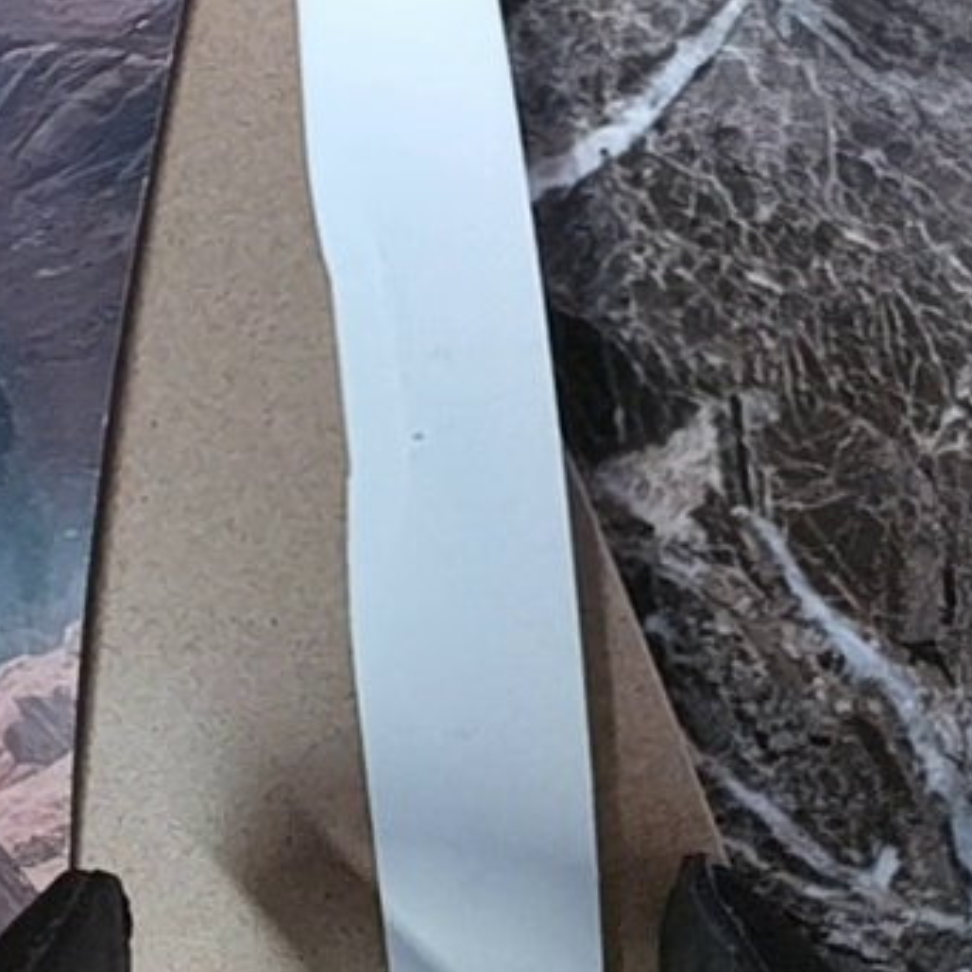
Along the gripper's pointing direction, the cardboard at (225, 803) lies ahead of the fingertips by 1.8 cm.
Seen from the wrist camera, the cardboard at (225, 803) is offset from the fingertips by 2.1 cm left.
